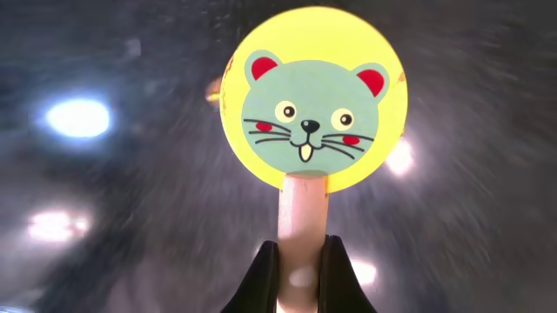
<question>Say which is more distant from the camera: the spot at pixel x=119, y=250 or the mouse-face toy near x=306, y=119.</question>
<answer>The spot at pixel x=119, y=250 is further.</answer>
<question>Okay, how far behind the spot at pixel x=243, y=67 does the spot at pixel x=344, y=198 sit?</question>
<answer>The spot at pixel x=344, y=198 is 12.2 cm farther back.</answer>
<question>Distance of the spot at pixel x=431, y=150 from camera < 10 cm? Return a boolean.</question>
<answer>False</answer>
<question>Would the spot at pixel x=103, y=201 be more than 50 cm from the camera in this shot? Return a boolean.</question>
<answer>False</answer>
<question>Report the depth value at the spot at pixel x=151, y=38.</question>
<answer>Maybe 16.4 cm.</answer>
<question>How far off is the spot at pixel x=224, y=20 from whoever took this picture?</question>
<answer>Depth: 15.5 cm.</answer>
